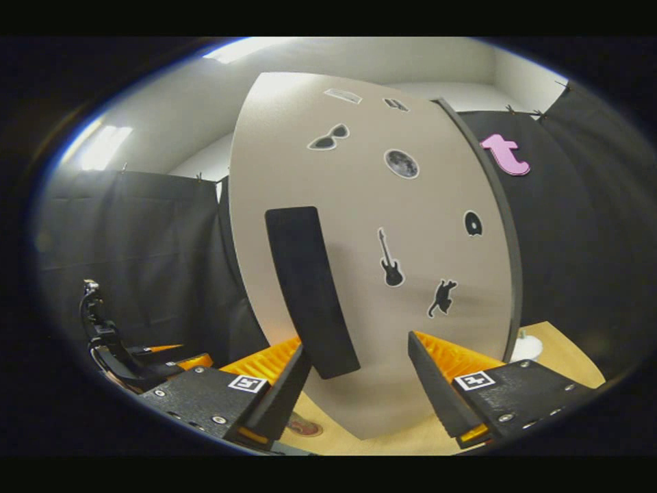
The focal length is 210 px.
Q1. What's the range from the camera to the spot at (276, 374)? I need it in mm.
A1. About 87 mm

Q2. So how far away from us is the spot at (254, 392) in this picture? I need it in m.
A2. About 0.060 m

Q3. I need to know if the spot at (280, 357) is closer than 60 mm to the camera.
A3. Nope

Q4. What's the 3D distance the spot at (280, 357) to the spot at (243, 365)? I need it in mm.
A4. About 27 mm

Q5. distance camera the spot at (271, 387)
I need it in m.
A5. About 0.073 m

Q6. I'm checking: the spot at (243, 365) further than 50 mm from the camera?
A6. Yep

